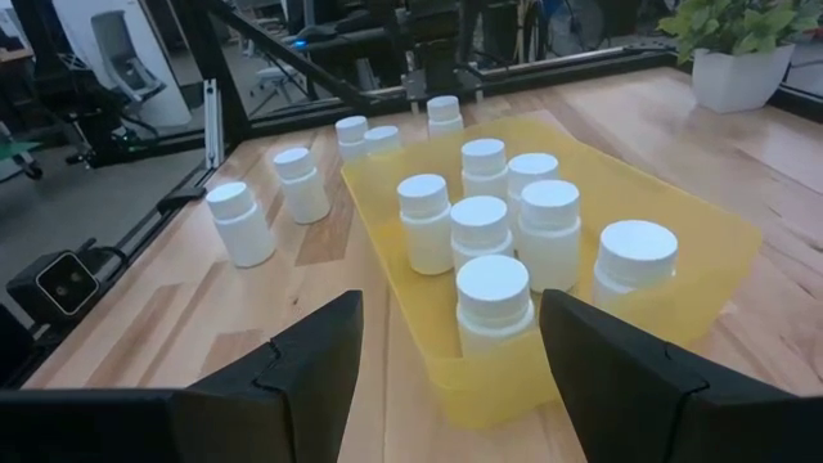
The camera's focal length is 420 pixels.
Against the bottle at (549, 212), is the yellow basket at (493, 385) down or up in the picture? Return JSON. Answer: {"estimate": "down"}
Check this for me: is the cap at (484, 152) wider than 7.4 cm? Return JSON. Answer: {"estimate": false}
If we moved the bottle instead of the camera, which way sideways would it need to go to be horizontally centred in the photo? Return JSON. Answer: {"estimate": "left"}
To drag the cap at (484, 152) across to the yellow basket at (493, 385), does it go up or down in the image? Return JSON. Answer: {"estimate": "down"}
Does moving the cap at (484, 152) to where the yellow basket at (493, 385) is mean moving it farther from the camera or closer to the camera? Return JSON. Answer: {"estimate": "closer"}
